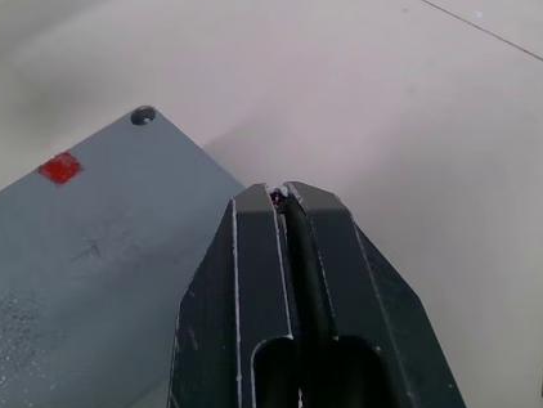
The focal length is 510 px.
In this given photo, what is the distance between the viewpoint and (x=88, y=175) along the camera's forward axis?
0.427 feet

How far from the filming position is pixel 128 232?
12.0 cm

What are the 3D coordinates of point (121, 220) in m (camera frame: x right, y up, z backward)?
(-0.037, -0.004, -0.122)

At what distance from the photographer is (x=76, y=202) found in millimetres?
124

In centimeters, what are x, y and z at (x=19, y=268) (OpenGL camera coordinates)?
(-6.0, -1.5, -11.5)

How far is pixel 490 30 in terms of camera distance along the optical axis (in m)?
0.255

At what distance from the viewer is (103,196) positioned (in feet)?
0.413

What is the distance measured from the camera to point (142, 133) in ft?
0.504

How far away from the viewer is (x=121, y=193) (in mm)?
126

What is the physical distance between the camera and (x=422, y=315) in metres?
0.067

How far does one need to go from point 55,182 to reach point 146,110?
4.2cm

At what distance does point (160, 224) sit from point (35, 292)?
0.107 ft

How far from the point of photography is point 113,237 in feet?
0.391

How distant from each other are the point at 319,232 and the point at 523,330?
0.118m

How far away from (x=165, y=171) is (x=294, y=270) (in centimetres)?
6.9

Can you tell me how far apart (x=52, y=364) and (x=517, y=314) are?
0.138 m

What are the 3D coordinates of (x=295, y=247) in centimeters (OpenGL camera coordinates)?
(0.3, -0.6, -7.5)

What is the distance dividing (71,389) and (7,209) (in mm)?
53
